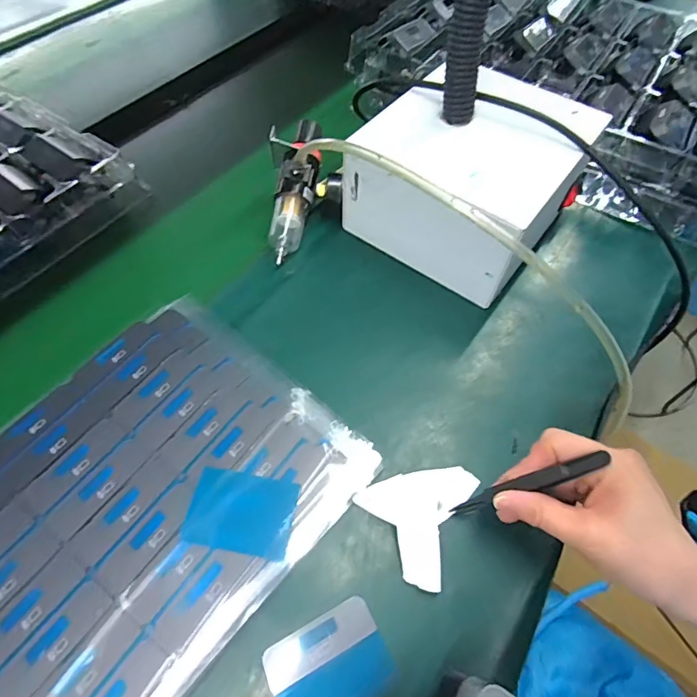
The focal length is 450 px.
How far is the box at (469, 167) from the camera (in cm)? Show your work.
Edge pixels: (510, 75), (403, 264)
Physical size parallel to the image plane ≈ 21.1 cm
Size in pixels = √((510 - 403)² + (264 - 75)²) = 217 px
Depth = focal length · physical size / size in pixels = 450 · 21.1 / 217 = 43.8 cm
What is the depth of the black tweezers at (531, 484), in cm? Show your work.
Edge pixels: (453, 511), (611, 457)
Physical size parallel to the image plane ≈ 10.7 cm
Size in pixels = √((611 - 453)² + (511 - 457)²) = 167 px
Depth = focal length · physical size / size in pixels = 450 · 10.7 / 167 = 28.8 cm
